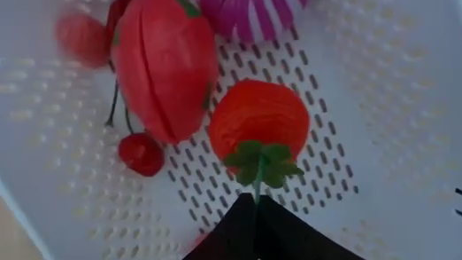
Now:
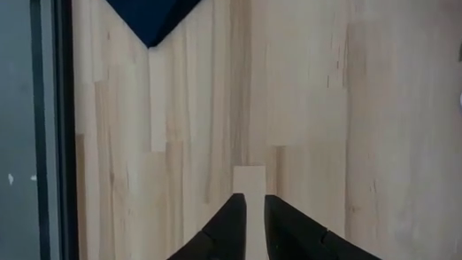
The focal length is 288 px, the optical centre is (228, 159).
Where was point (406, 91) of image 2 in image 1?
out of view
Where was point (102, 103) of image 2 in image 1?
out of view
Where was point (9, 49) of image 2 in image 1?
out of view
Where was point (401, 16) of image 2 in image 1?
out of view
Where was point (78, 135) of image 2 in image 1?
out of view
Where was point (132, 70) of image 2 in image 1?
out of view
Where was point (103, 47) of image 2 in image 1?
out of view
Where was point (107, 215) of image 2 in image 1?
out of view
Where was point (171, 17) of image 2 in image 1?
out of view
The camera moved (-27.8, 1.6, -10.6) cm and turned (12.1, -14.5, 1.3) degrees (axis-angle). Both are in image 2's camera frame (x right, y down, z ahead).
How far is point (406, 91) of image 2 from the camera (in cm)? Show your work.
Match in image 1: out of view, so can't triangulate
Estimated depth ≈ 31.2 cm
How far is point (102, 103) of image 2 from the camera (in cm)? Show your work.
Match in image 1: out of view, so can't triangulate
Estimated depth ≈ 42.0 cm
